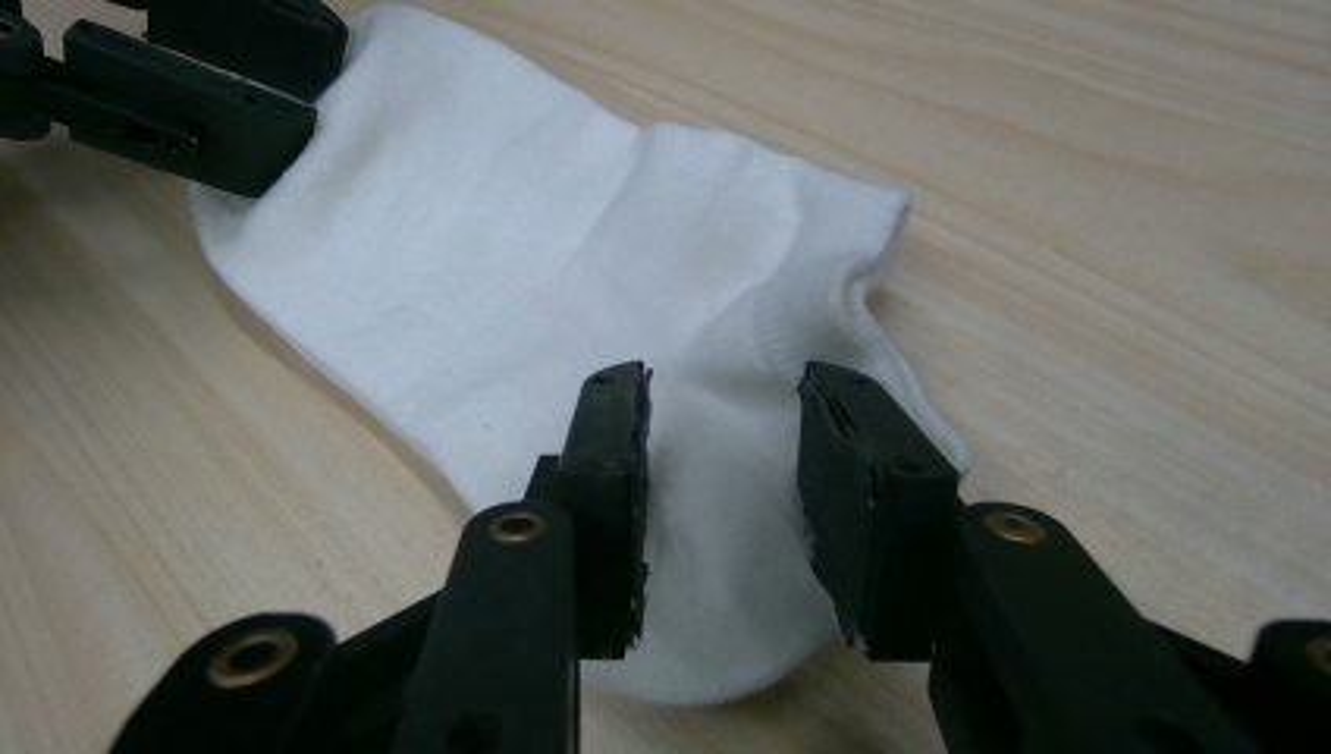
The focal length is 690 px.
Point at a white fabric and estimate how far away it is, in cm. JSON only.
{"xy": [500, 243], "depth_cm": 13.5}
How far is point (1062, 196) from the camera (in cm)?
13.2
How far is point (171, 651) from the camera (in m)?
0.12
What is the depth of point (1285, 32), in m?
0.14
